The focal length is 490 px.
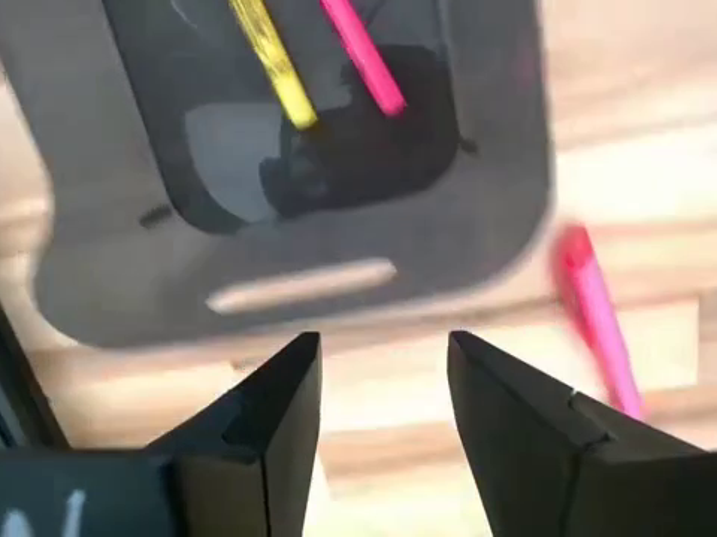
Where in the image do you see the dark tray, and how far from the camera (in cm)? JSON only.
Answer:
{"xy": [87, 224], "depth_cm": 20.5}

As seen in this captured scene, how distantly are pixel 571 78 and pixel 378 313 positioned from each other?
0.119 metres

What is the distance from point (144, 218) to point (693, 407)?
0.852 feet

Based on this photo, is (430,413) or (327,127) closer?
(327,127)

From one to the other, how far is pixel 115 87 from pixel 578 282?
7.92 inches

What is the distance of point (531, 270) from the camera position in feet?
0.672

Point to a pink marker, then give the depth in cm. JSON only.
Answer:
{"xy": [360, 57], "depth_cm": 17.5}

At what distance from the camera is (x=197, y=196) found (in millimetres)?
200

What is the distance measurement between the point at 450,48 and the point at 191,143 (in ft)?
0.349

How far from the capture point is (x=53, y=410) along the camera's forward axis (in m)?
0.235

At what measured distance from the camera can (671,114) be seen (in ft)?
0.604

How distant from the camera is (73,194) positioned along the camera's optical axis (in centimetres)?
20.1

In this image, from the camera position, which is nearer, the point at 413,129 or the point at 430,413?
the point at 413,129

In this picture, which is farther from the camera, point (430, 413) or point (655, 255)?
point (430, 413)

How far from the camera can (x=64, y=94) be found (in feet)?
0.619

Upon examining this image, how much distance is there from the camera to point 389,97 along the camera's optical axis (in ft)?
0.589

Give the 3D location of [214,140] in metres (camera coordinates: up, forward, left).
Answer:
(0.051, 0.192, 0.058)

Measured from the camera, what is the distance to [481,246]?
202mm

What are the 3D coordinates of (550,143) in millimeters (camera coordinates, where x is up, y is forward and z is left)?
(48, 189, -74)

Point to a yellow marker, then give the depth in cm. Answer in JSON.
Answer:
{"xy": [269, 58], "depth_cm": 17.6}
